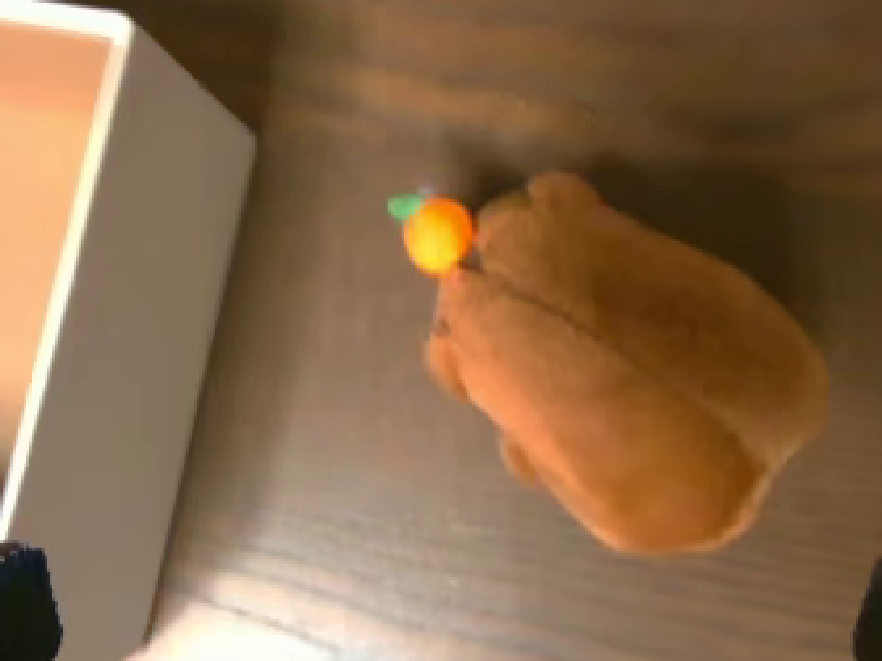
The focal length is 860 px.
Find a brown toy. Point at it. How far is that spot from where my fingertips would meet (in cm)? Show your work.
Where the fingertips would meet: pixel (442, 619), depth ≈ 9.5 cm
Brown toy: pixel (636, 363), depth ≈ 20.3 cm
Ahead = object depth - fingertip depth = 20.3 - 9.5 = 10.8 cm
Right of the fingertips ≈ 4.6 cm
Down from the fingertips ≈ -2.1 cm
Total distance = sqrt(ahead^2 + right^2 + down^2) = sqrt(10.8^2 + 4.6^2 + (-2.1)^2) = 11.9 cm
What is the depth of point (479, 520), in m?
0.28
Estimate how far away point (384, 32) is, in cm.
31.0
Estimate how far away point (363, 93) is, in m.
0.31
